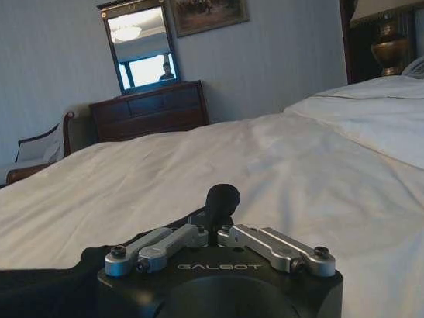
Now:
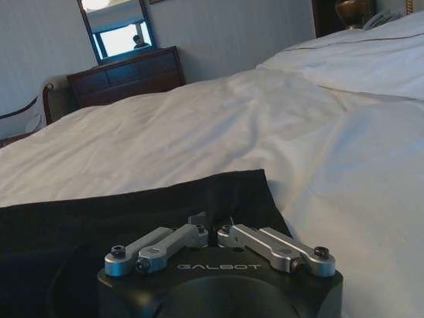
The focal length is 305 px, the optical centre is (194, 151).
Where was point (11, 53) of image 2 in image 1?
[39, 80]
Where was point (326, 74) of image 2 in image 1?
[375, 134]
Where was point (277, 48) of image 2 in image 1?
[305, 86]
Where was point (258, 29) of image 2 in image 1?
[286, 66]
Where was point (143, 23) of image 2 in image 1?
[170, 55]
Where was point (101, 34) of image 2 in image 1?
[130, 63]
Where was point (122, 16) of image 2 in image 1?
[151, 47]
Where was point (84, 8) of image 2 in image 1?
[113, 39]
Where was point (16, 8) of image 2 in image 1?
[48, 37]
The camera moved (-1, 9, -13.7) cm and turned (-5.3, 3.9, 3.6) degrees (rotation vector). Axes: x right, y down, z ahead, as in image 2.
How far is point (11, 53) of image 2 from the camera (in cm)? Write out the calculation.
In image 1: (39, 80)
Lens distortion: small
With the camera's turn undone = (39, 80) rotated by (5.3, -3.9, -3.6) degrees = (2, 57)
Parallax in x = 2 - 11 = -9 px, too small to triangulate
Estimated depth ~ 345.9 cm
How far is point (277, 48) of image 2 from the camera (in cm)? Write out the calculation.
In image 1: (305, 86)
Lens distortion: small
With the camera's turn undone = (305, 86) rotated by (5.3, -3.9, -3.6) degrees = (279, 51)
Parallax in y = 51 - 48 = 3 px, too small to triangulate
Estimated depth ~ 345.5 cm
